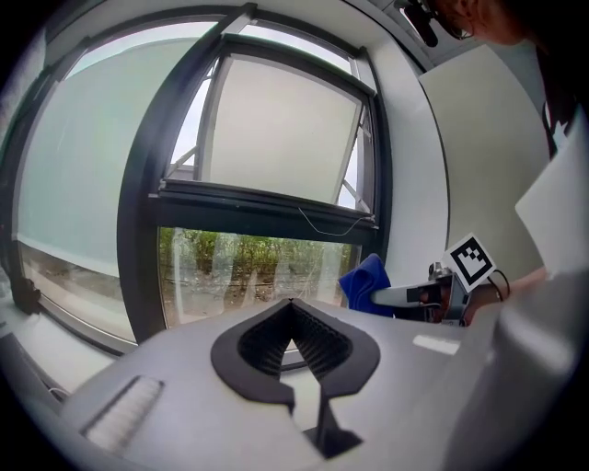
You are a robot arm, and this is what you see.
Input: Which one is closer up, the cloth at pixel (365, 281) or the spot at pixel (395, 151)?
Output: The cloth at pixel (365, 281)
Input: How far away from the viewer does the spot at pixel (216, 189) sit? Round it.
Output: 35 cm
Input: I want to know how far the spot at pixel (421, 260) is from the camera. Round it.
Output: 41 cm
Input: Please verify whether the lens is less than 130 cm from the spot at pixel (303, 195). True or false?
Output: True
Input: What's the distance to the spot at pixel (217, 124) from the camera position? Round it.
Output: 50 cm
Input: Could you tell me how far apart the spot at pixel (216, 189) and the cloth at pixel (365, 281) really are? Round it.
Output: 41 cm
